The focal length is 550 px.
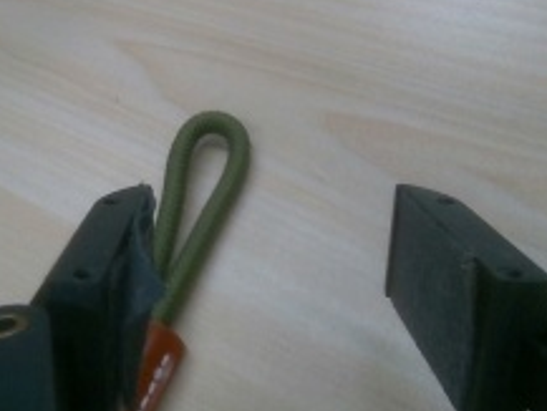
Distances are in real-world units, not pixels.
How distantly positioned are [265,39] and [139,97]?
4.9 cm

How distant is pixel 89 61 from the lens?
200 mm

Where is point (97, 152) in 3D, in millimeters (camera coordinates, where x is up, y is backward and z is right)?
(18, -181, -60)

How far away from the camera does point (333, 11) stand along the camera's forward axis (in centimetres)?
19.4

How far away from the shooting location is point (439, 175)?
161 millimetres

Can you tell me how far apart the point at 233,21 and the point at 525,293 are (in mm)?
155

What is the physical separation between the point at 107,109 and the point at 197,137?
0.041 m

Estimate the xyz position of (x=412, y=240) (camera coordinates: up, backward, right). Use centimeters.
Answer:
(-0.6, -9.8, 2.4)

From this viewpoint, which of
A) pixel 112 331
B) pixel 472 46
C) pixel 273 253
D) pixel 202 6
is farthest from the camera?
pixel 202 6

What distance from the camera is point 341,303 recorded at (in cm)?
14.9

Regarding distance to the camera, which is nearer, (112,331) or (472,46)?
(112,331)

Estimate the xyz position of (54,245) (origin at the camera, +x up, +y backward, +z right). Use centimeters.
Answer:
(-1.3, -16.8, -6.9)

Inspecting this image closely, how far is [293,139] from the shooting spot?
0.173 meters

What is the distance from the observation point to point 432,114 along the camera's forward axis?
0.170m

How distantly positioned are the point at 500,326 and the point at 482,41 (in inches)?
5.10

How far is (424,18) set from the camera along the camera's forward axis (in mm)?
187

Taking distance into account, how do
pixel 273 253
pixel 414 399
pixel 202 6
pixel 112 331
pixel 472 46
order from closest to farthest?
pixel 112 331 → pixel 414 399 → pixel 273 253 → pixel 472 46 → pixel 202 6

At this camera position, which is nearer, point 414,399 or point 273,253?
point 414,399

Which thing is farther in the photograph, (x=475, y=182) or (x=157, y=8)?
(x=157, y=8)

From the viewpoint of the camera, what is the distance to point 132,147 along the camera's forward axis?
180mm

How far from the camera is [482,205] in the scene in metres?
0.156

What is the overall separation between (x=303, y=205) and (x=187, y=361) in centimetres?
5.5
